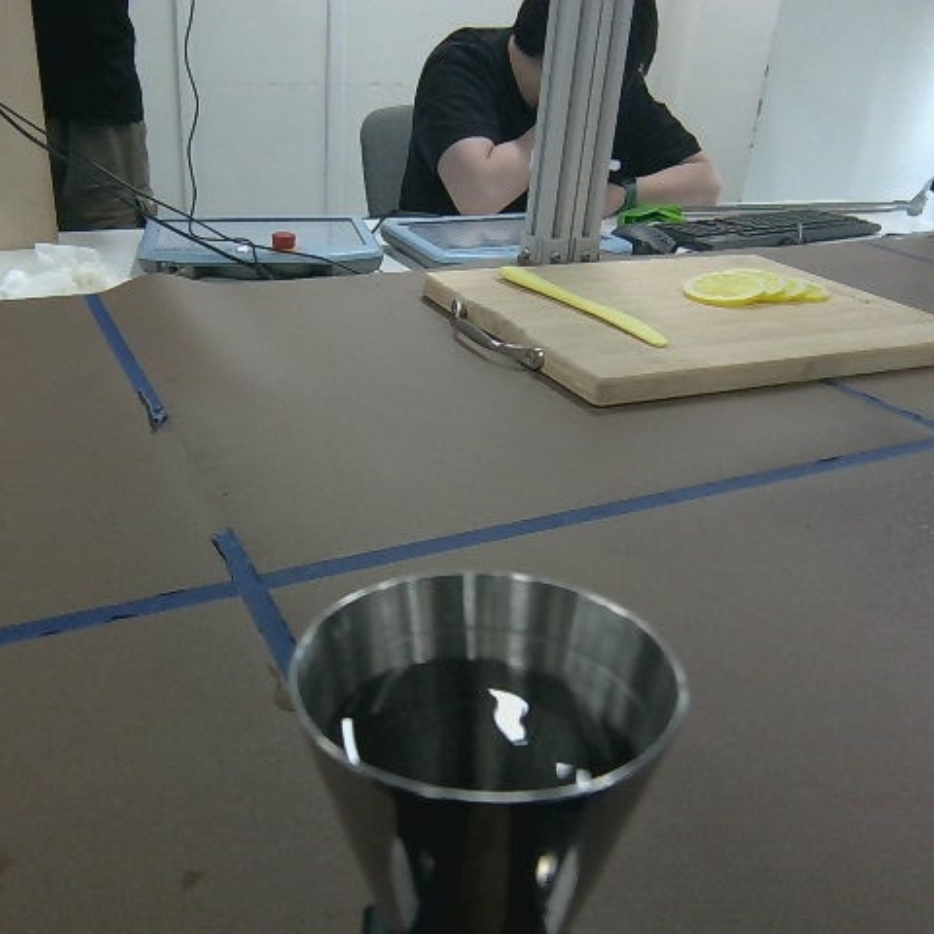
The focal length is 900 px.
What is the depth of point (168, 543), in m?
0.362
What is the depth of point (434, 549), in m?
0.368
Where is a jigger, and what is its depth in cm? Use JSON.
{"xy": [491, 718], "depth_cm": 20.1}
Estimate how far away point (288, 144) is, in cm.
258.2
